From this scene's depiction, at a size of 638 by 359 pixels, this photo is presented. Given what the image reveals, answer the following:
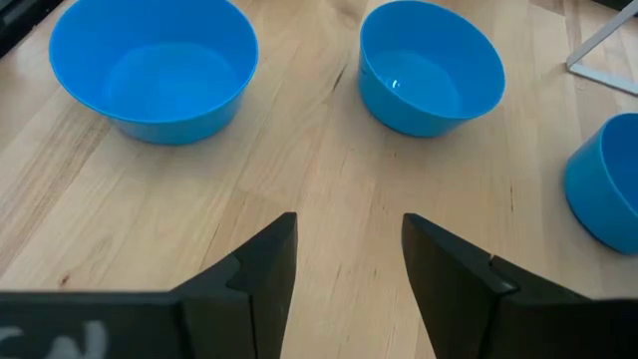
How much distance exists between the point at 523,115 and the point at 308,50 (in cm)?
24.4

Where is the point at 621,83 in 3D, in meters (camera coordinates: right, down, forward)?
(0.393, -0.127, 0.415)

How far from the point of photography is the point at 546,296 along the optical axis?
5.6 centimetres

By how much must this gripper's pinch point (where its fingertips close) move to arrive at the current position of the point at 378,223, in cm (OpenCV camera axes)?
(3.4, 1.4, 13.3)

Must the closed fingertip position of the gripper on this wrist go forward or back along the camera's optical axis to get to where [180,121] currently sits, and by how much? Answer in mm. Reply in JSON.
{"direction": "forward", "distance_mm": 75}

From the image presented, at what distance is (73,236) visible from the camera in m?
0.190

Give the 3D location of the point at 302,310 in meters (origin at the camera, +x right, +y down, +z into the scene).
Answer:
(-0.010, 0.080, 0.199)

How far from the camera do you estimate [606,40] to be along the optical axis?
47.1 centimetres

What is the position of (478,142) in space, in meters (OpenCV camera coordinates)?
(0.155, -0.038, 0.312)

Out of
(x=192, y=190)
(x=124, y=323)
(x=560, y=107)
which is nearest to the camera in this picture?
(x=124, y=323)

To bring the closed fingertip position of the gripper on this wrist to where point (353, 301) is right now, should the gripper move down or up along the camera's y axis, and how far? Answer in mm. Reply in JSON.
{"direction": "down", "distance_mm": 60}

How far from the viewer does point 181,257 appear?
0.649 feet

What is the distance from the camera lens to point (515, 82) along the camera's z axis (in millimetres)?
377

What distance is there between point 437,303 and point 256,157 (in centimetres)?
18.8

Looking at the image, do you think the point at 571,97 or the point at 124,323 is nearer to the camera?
the point at 124,323

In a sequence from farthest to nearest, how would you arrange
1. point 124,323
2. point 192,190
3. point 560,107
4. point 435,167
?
point 560,107
point 435,167
point 192,190
point 124,323

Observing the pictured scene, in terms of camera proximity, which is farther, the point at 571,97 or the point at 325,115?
the point at 571,97

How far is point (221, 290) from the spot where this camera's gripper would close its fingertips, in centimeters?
5.8

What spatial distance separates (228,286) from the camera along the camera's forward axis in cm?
6.1

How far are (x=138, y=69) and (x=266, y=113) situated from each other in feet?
0.328

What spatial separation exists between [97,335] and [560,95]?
48.7 cm

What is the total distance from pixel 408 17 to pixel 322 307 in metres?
0.257

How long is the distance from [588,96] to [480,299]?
0.465 metres

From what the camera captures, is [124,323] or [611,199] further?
[611,199]

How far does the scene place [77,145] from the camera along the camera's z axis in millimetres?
217

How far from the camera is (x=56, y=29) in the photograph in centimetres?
18.8

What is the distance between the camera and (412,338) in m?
0.206
